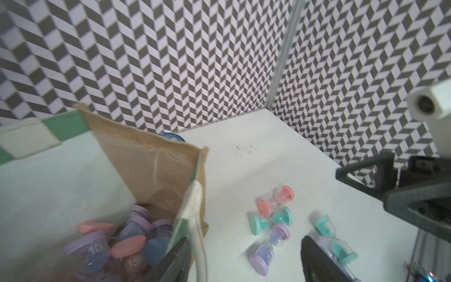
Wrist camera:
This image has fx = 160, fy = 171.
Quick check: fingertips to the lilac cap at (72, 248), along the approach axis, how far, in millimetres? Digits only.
63
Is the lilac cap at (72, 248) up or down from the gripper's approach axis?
down
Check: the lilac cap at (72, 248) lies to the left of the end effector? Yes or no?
Yes.
